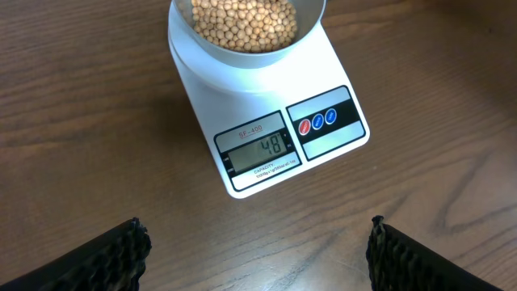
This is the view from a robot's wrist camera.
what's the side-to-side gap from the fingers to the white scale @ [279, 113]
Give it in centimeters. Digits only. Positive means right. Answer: 1.8
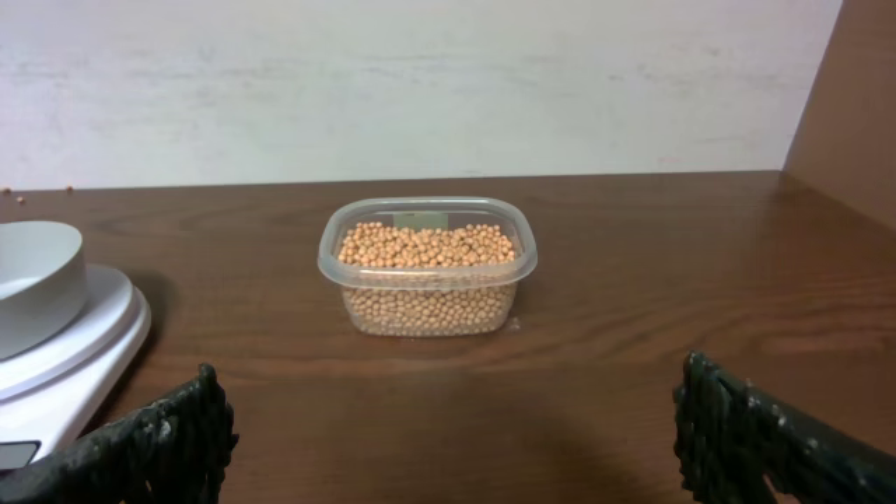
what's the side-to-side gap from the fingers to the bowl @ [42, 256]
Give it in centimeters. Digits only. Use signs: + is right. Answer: -29.7
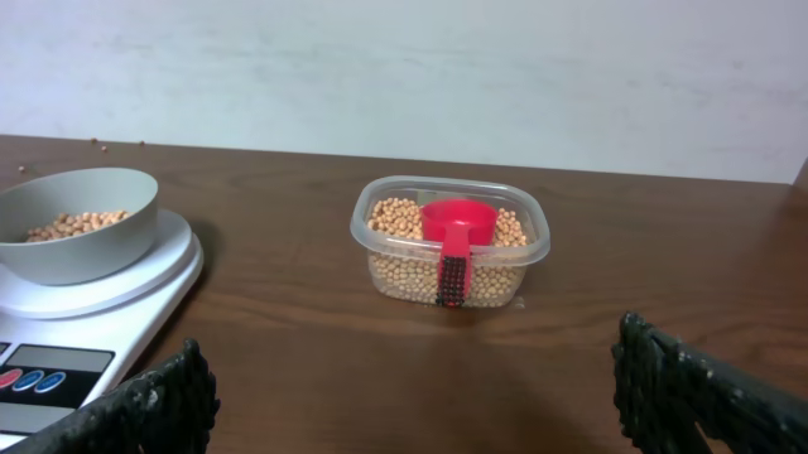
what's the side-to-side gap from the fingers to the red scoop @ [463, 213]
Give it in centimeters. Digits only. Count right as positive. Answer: 5.4
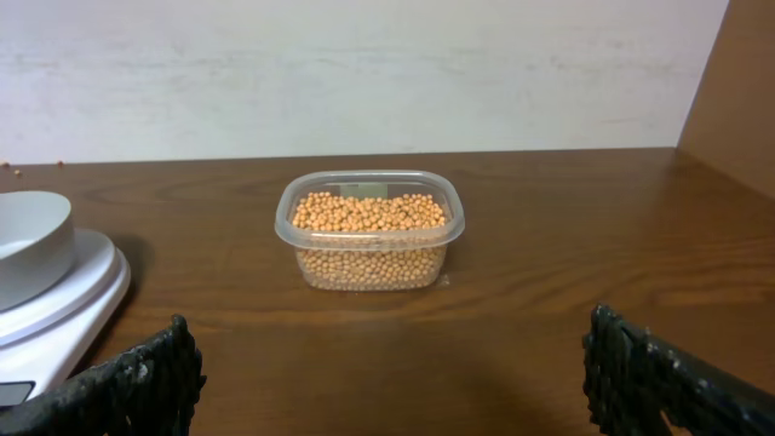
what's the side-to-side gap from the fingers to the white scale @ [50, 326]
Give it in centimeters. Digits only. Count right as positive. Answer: -24.5
